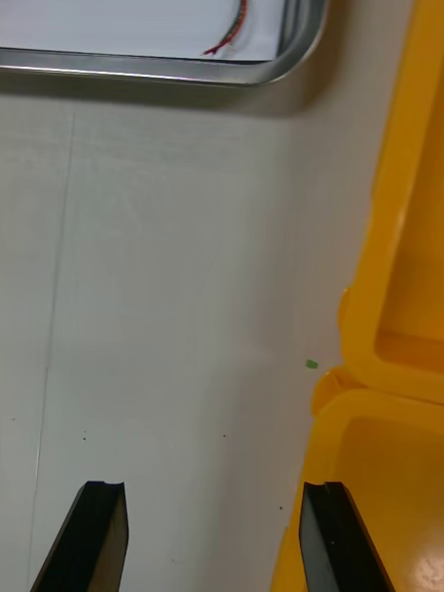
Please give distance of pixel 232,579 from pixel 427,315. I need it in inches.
9.5 in.
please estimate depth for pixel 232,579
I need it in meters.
0.293 m.
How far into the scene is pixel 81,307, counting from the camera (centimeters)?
28.4 cm.
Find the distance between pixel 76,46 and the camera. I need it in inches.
10.4 in.
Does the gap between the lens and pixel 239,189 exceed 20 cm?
Yes.
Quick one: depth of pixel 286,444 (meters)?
0.274 m.
